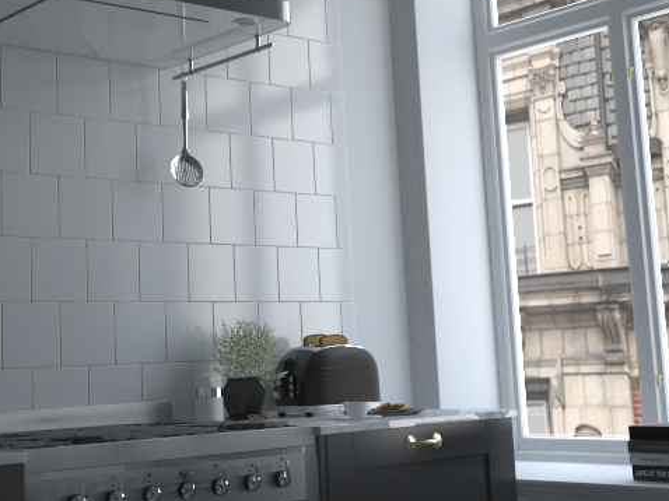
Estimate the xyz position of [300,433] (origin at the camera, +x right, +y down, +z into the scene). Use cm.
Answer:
(-8, 43, 295)

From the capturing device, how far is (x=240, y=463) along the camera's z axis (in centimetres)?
282

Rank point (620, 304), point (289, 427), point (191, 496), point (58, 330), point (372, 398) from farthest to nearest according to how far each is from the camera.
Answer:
1. point (620, 304)
2. point (372, 398)
3. point (58, 330)
4. point (289, 427)
5. point (191, 496)

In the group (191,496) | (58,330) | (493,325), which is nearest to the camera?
(191,496)

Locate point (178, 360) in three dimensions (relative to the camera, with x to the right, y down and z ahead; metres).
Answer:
(-0.44, 0.30, 3.47)

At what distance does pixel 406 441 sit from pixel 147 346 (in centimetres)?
76

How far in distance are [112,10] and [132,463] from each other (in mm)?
1063

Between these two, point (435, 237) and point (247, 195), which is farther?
point (435, 237)

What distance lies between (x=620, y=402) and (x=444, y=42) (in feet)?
4.33

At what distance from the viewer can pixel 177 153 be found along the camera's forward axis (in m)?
3.53

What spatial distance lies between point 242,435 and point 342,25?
1687 millimetres

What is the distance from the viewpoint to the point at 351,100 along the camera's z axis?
159 inches

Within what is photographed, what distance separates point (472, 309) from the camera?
4198 millimetres

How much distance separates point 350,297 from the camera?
3944 mm

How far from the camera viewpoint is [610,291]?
398 cm

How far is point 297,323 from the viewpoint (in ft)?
12.4

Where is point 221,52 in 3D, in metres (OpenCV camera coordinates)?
(-0.34, -0.59, 3.68)

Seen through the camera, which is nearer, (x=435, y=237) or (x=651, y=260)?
(x=651, y=260)

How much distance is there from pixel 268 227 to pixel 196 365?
492 millimetres

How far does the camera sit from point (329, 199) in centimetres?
392

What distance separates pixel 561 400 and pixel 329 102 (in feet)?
4.02

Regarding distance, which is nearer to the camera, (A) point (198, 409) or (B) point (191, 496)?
(B) point (191, 496)

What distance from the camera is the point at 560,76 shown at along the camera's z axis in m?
4.13
